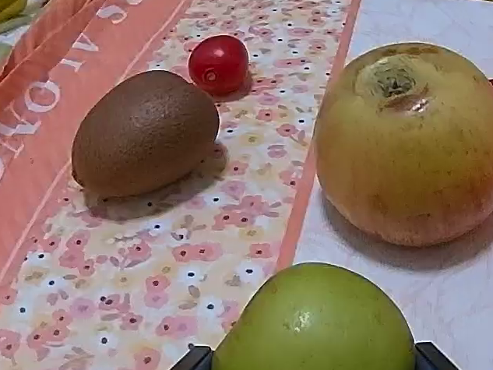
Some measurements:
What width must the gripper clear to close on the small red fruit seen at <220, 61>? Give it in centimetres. 2.9 centimetres
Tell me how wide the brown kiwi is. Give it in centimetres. 6.0 centimetres
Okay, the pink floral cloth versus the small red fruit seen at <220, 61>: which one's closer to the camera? the pink floral cloth
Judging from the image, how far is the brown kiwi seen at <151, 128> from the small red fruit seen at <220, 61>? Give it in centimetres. 6.9 centimetres
